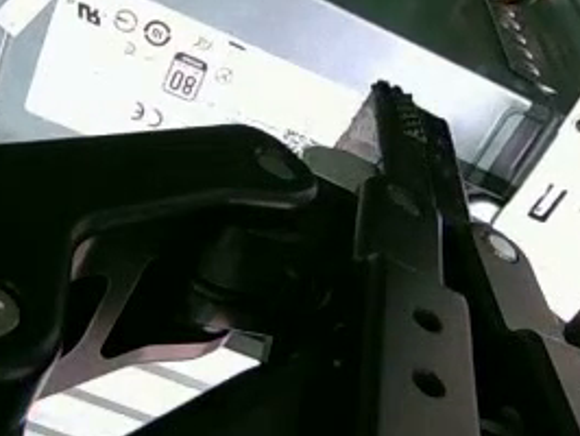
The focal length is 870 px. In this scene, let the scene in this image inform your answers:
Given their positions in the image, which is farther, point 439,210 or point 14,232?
point 439,210

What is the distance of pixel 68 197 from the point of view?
0.308 ft

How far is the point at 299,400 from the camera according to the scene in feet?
0.291

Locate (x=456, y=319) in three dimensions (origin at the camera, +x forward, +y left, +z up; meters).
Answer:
(0.096, -0.019, -0.011)

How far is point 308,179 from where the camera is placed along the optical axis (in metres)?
0.120

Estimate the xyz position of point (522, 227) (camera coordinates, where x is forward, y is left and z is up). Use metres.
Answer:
(0.222, -0.060, -0.002)

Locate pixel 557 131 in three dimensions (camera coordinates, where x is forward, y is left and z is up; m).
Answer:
(0.208, -0.065, 0.021)

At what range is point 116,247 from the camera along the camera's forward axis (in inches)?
3.84

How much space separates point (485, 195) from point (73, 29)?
0.368ft

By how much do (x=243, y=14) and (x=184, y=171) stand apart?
113 millimetres

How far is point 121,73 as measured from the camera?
22.1 centimetres

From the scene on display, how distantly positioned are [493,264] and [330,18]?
0.355 feet

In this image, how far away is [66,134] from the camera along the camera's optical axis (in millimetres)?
232

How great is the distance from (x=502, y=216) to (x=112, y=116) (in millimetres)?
105

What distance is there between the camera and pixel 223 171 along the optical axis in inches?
4.34

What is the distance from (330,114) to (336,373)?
13.9 centimetres

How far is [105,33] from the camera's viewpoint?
21.6 cm

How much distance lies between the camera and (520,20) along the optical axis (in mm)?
271

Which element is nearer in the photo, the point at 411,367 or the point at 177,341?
the point at 411,367

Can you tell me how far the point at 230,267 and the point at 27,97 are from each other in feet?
0.440

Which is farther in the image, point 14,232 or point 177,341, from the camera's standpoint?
point 177,341
